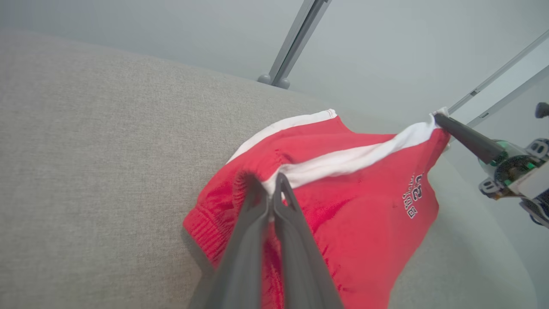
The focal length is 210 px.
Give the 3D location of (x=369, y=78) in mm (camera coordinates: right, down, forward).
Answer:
(352, -322, 776)

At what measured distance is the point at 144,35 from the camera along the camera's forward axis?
0.460 meters

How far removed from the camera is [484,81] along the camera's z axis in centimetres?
97.4

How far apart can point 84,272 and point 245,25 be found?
568 millimetres

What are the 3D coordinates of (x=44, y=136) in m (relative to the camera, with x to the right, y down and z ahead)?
(-0.165, -0.021, 0.143)

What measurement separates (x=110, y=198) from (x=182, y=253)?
61 millimetres

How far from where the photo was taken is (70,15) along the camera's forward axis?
387 mm

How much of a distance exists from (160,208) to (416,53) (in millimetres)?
935

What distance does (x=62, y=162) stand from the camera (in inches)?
5.45

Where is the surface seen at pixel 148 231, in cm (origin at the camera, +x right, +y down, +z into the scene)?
(-8.4, 4.4, 13.9)

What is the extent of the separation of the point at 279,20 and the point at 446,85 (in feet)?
2.814

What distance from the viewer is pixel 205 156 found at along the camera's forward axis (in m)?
0.196

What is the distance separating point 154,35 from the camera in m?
0.468

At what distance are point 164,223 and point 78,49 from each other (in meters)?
0.224

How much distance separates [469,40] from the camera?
0.743 m

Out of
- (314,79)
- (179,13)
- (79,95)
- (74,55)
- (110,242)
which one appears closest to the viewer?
(110,242)

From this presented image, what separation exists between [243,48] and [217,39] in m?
0.071

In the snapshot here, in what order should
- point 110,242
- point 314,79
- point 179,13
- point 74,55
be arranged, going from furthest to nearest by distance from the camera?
point 314,79 → point 179,13 → point 74,55 → point 110,242

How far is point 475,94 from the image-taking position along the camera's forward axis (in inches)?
41.13

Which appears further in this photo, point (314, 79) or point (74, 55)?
point (314, 79)

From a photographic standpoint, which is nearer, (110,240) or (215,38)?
(110,240)

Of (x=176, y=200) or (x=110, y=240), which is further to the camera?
(x=176, y=200)

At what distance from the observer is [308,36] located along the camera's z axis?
59.2 centimetres
